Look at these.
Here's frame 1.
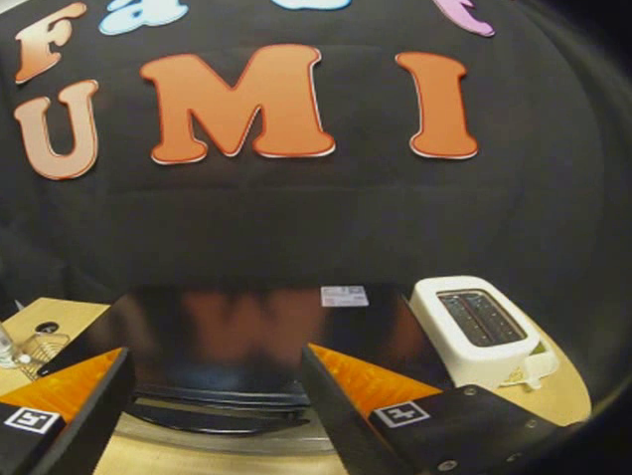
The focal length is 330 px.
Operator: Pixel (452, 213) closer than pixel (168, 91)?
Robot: no
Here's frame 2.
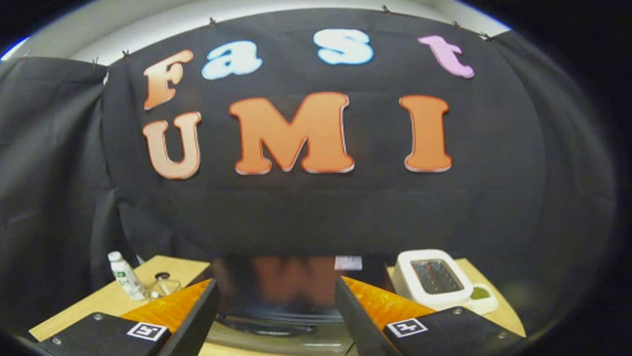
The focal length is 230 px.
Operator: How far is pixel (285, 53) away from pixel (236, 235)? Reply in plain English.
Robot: That's roughly 79.4 cm.
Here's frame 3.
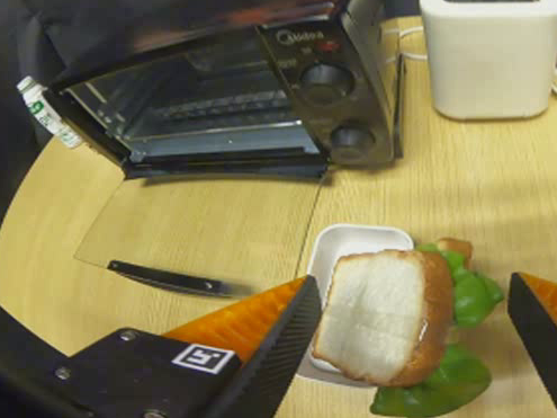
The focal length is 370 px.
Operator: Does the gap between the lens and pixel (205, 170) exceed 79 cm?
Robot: no
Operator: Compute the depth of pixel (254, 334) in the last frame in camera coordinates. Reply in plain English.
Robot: Depth: 11.6 cm.
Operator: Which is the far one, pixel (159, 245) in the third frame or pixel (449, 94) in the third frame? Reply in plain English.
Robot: The more distant is pixel (159, 245) in the third frame.
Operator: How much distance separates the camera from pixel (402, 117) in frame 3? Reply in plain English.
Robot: About 33.7 cm.
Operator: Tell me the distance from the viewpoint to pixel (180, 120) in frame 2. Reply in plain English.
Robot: Maybe 78.4 cm.
